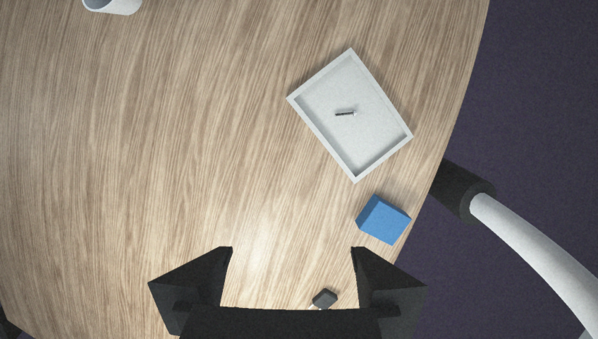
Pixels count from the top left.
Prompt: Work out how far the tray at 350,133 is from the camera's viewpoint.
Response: Approximately 0.44 metres

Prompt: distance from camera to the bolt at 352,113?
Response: Approximately 0.42 metres

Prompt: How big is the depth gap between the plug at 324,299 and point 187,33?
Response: Approximately 0.12 metres

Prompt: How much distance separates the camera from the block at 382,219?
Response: Approximately 0.45 metres

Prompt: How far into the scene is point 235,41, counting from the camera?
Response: Approximately 0.39 metres

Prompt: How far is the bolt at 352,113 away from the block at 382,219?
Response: Approximately 0.17 metres

